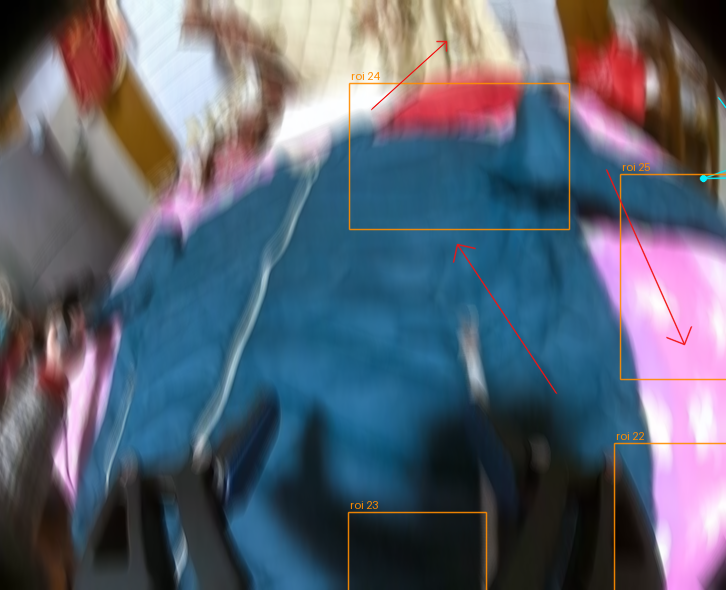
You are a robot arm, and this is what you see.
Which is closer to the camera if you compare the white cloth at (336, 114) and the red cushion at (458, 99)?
the red cushion
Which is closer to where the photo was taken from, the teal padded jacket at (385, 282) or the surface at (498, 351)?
the surface at (498, 351)
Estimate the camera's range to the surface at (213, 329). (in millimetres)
229 mm
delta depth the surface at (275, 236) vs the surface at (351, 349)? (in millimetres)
129 mm
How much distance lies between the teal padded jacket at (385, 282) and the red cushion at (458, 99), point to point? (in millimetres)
497 mm
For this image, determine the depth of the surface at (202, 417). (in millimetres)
170 mm
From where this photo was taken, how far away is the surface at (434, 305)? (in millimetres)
165 mm
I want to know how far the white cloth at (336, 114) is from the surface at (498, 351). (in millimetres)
652 mm
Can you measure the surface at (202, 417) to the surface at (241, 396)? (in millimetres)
39 mm
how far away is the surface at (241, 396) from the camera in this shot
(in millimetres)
171 mm
